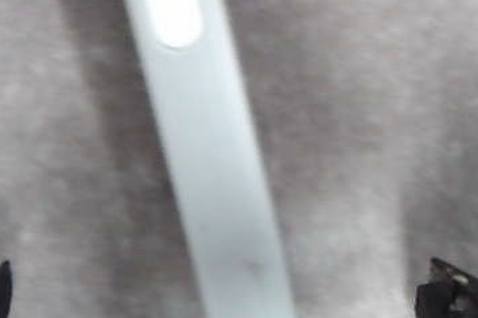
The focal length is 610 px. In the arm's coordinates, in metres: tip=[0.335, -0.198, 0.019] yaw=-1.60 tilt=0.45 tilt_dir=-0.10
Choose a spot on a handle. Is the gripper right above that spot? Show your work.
Handle: at (208, 144)
Where the gripper would land: (219, 282)
Error right in the image ≈ -0.002 m
Error up in the image ≈ 0.029 m
Image right, in the arm's axes = (cos(yaw), sin(yaw)) = (cos(-1.60), sin(-1.60)) = (-0.029, -1.000)
Image up, in the arm's axes = (-sin(yaw), cos(yaw)) = (1.000, -0.029)
Move = error right · image right + error up · image up = -0.002 · (-0.029, -1.000) + 0.029 · (1.000, -0.029) = (0.029, 0.001) m
New position = tip + move = (0.335, -0.198) + (0.029, 0.001) = (0.364, -0.197) m
Distance to move = √(0.029² + 0.001²) = 0.029 m
Lined up (within 0.02 m)? 0.029 ≥ 0.02, so no
